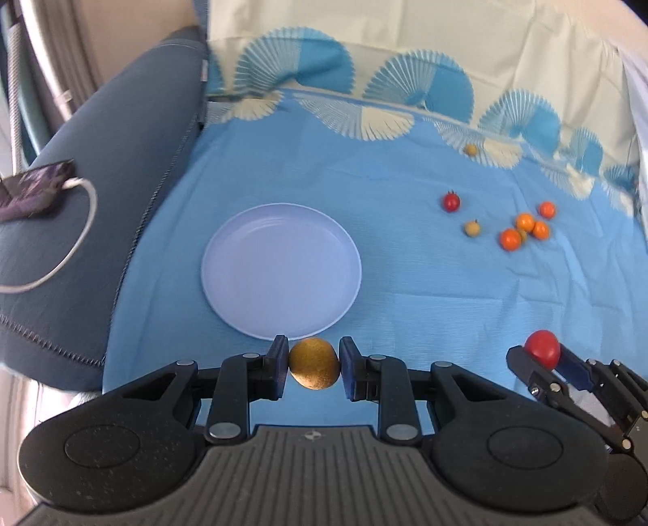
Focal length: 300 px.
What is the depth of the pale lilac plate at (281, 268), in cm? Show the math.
Physical size ≈ 19.1 cm
Edge pixels: (200, 274), (361, 269)
Apparent size = √((361 − 200)² + (274 − 269)²) = 161 px
Distance from the camera = focal length × physical size ÷ apparent size = 300 × 19.1 ÷ 161 = 35.6 cm
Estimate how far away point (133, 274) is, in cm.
31.1
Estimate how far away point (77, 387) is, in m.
0.21
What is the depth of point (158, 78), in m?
0.38
